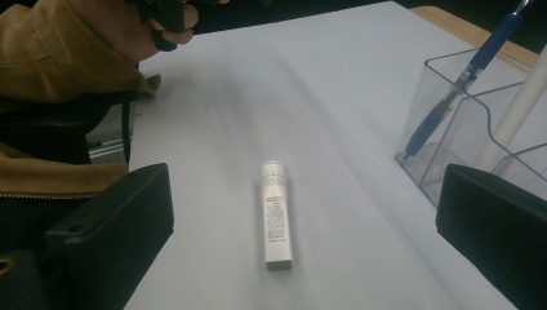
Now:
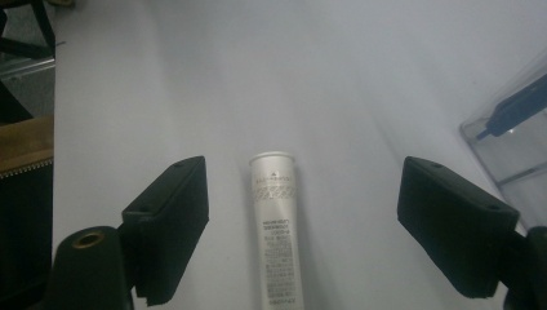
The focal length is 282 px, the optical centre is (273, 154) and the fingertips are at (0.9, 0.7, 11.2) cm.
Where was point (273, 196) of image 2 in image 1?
[273, 184]
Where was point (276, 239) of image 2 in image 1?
[274, 207]
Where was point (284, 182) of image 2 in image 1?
[279, 177]
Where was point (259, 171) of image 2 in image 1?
[265, 171]
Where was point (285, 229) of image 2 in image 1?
[280, 202]
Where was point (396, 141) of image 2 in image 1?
[353, 163]
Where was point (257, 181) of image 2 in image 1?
[263, 177]
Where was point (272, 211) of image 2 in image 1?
[272, 192]
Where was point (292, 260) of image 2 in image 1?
[284, 218]
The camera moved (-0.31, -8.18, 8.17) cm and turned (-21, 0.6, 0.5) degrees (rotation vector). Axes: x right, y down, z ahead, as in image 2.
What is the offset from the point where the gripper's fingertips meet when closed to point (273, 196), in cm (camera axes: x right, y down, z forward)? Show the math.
Match in image 1: (273, 184)
Lens distortion: small
Without the rotation = (273, 184) rotated by (21, -0.6, -0.5) degrees = (270, 79)
Disparity in y = 79 - 196 = -117 px
Pixels from centre = 79 - 154 = -75 px
Depth = (focal length * move down - pixels from centre * move ahead) / disparity = (282 * (-8.18) - (-75) * 8.17) / (-117) = (-2306.76 - (-612.75)) / (-117) = -1694.01 / (-117) = 14.5 cm
Right of the camera = (x - centre x) * depth / focal length = (273 - 273) * 14.5 / 282 = 0.0 cm
Down from the camera = (y - centre y) * depth / focal length = (196 - 154) * 14.5 / 282 = 2.2 cm
From the fingertips = (right, down, depth) - fingertips = (0.0, 2.2, 14.5) - (0.9, 0.7, 11.2) = (-0.9, 1.5, 3.3) cm
Would closing now pinch that exact spot? no
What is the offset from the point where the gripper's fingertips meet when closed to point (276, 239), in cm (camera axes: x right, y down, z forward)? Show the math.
Match in image 1: (274, 207)
Lens distortion: small
Without the rotation = (274, 207) rotated by (21, -0.6, -0.5) degrees = (271, 102)
Disparity in y = 102 - 239 = -137 px
Pixels from centre = 102 - 154 = -52 px
Depth = (focal length * move down - pixels from centre * move ahead) / disparity = (282 * (-8.18) - (-52) * 8.17) / (-137) = (-2306.76 - (-424.84)) / (-137) = -1881.92 / (-137) = 13.7 cm
Right of the camera = (x - centre x) * depth / focal length = (276 - 273) * 13.7 / 282 = 0.1 cm
Down from the camera = (y - centre y) * depth / focal length = (239 - 154) * 13.7 / 282 = 4.1 cm
From the fingertips = (right, down, depth) - fingertips = (0.1, 4.1, 13.7) - (0.9, 0.7, 11.2) = (-0.8, 3.4, 2.5) cm
Would closing now pinch that exact spot? no
